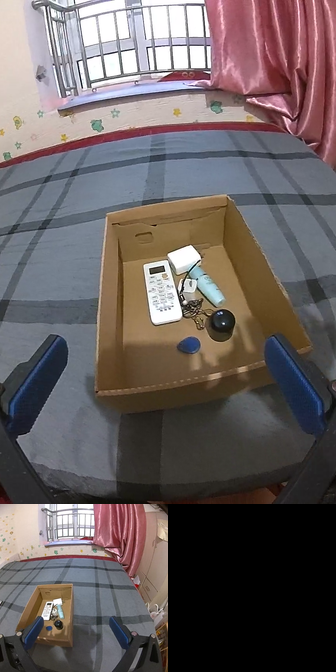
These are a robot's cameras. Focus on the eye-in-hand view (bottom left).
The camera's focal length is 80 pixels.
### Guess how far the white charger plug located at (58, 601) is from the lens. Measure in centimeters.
The z-distance from the camera to the white charger plug located at (58, 601) is 42.5 cm.

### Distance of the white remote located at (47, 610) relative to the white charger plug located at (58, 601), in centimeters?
The 3D distance between the white charger plug located at (58, 601) and the white remote located at (47, 610) comes to 8.0 cm.

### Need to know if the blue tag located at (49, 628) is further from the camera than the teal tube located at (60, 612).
no

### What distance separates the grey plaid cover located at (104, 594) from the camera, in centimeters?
The grey plaid cover located at (104, 594) lies at roughly 52.2 cm from the camera.

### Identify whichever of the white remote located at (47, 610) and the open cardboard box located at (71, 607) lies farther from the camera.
Measured from the camera, the farther of the white remote located at (47, 610) and the open cardboard box located at (71, 607) is the white remote.

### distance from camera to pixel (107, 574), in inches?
Pixel (107, 574) sits 29.2 in from the camera.

